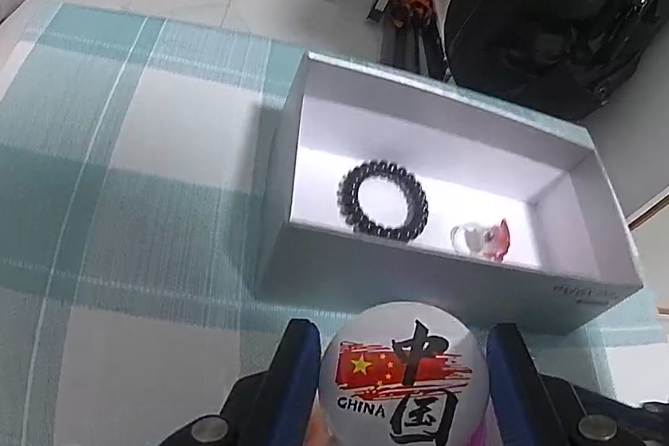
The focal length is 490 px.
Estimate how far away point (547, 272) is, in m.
0.206
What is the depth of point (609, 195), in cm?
26.7
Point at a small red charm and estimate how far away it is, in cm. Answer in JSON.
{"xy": [493, 239], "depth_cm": 27.6}
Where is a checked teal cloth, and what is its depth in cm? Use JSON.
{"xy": [82, 311], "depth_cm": 16.9}
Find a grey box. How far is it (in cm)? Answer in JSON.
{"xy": [441, 267], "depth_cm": 19.5}
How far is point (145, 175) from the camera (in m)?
0.216
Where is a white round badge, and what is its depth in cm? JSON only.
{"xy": [405, 387], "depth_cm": 11.3}
